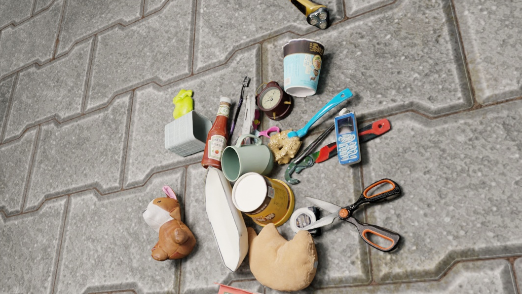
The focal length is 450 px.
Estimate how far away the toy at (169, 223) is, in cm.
118.5
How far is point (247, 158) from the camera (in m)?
1.044
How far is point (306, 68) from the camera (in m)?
1.078
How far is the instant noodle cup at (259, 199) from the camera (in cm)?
105.2
